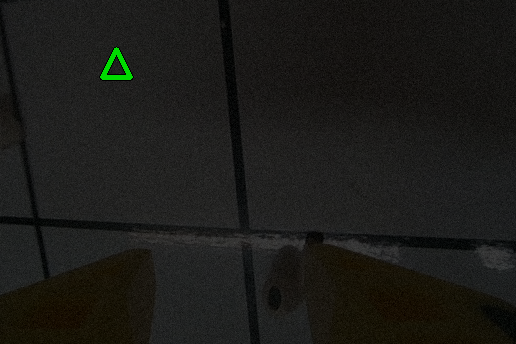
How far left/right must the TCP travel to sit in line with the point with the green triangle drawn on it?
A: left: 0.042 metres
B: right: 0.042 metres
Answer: A: left: 0.042 metres
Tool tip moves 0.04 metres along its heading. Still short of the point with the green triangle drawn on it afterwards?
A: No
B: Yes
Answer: B: Yes
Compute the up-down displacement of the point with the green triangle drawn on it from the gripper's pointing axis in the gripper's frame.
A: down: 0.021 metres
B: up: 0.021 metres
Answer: B: up: 0.021 metres
